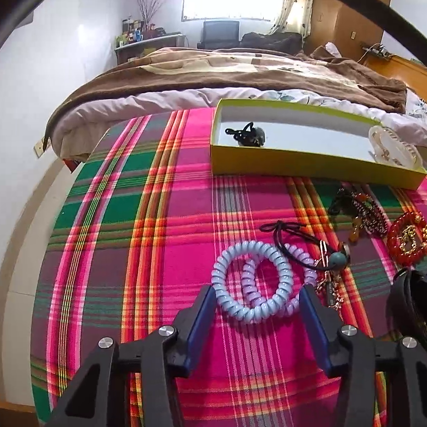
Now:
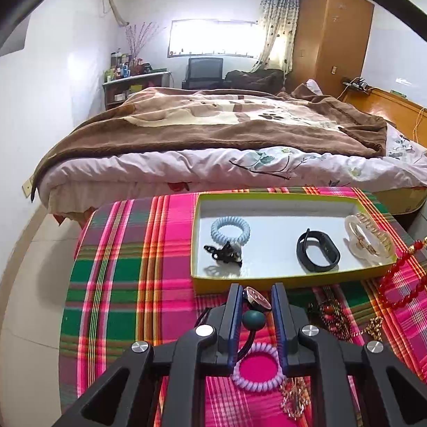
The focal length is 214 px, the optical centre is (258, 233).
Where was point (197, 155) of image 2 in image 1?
[216, 91]
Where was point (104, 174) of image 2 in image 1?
[121, 112]
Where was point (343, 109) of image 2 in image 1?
[362, 71]
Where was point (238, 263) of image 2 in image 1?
hidden
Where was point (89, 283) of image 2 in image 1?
[95, 178]
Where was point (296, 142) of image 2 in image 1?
[316, 89]
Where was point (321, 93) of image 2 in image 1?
[340, 55]
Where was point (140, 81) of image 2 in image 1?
[154, 44]
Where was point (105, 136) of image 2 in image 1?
[122, 82]
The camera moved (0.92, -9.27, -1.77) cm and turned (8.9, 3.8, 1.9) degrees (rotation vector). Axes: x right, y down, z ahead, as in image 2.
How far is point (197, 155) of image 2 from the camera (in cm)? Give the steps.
Same point in image 1: (216, 91)
Lens distortion: too large to triangulate
Depth by eye: about 57.7 cm
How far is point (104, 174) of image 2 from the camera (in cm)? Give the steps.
Same point in image 1: (121, 112)
Lens distortion: too large to triangulate
Depth by eye: about 48.2 cm
